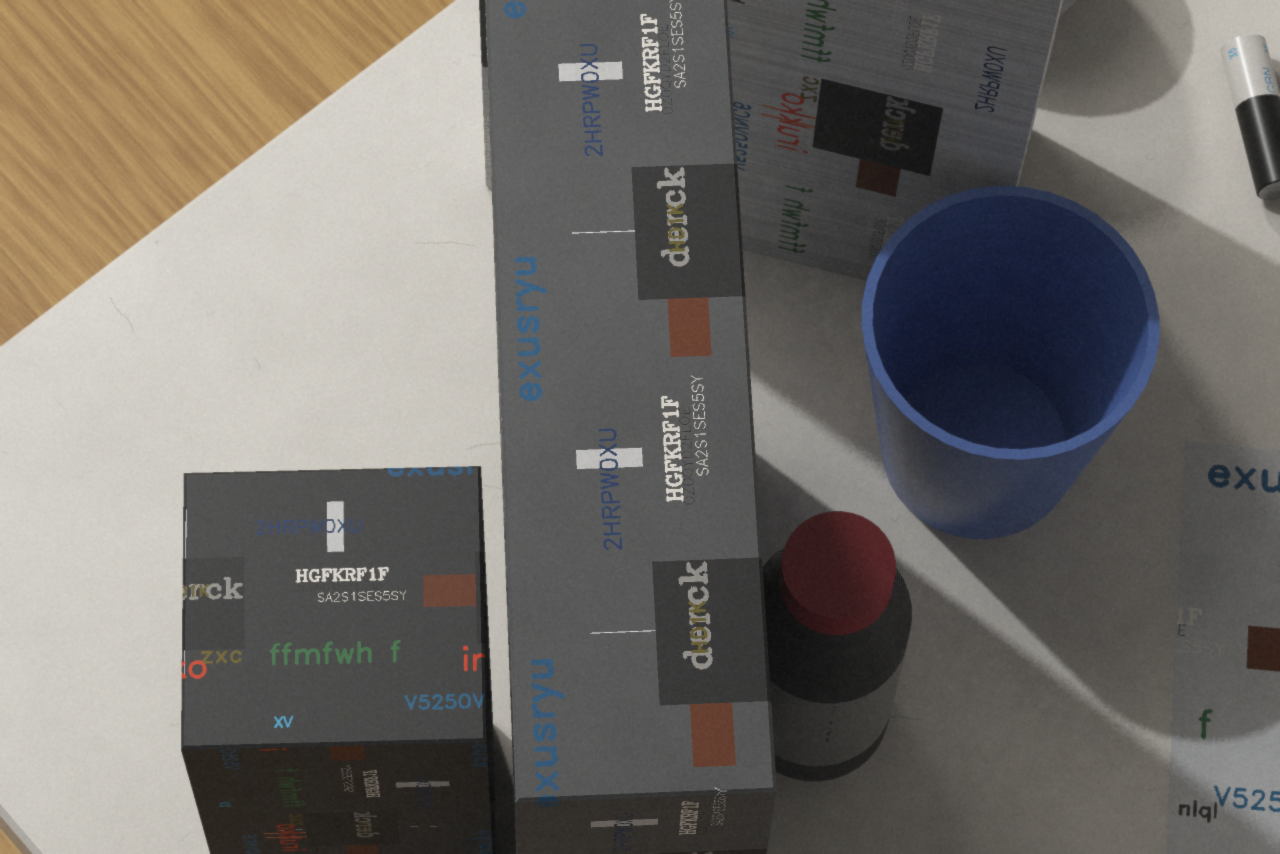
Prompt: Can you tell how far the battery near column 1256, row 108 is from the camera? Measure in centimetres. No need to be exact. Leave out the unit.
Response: 124

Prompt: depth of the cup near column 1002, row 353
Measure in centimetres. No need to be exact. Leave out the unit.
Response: 122

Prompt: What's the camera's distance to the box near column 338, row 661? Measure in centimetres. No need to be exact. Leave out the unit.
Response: 97

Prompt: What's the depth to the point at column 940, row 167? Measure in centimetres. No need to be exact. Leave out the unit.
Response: 115

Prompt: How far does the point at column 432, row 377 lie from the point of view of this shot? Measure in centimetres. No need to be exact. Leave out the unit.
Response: 122

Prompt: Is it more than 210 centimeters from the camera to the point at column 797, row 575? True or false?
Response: False

